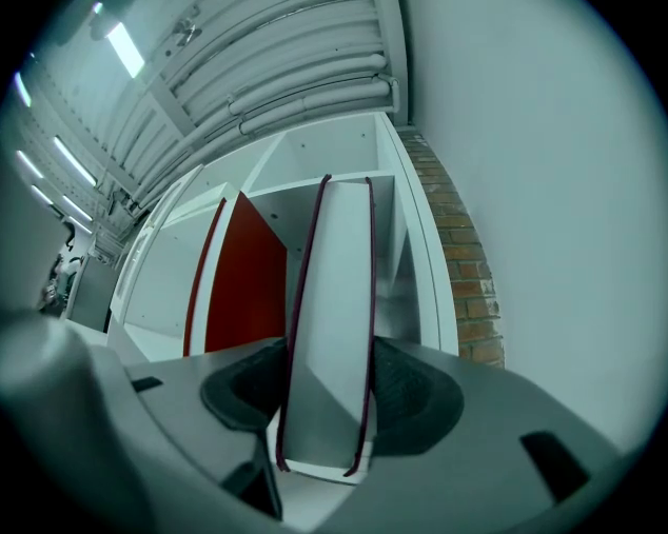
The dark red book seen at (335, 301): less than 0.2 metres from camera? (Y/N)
Y.
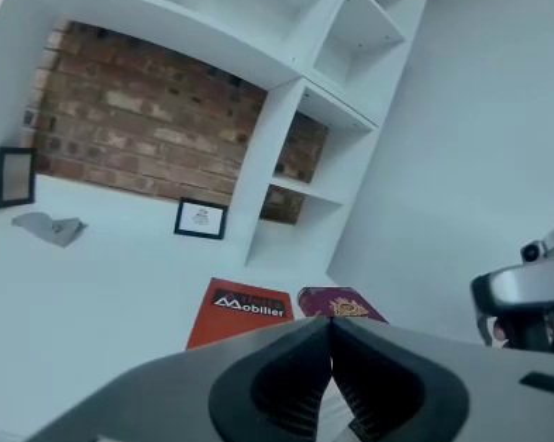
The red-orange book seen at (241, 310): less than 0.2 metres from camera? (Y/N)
N.
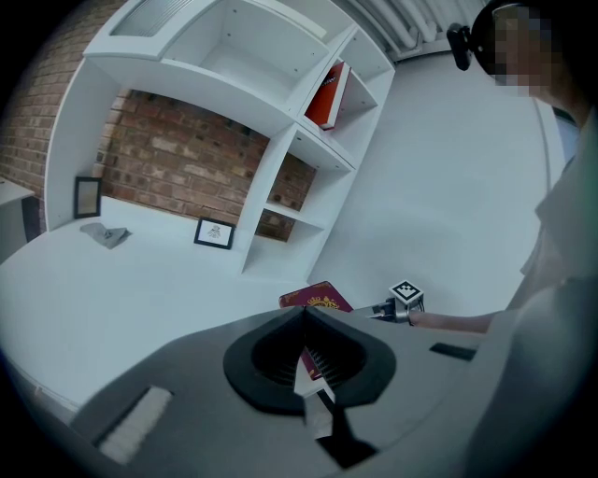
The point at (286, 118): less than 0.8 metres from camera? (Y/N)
Y.
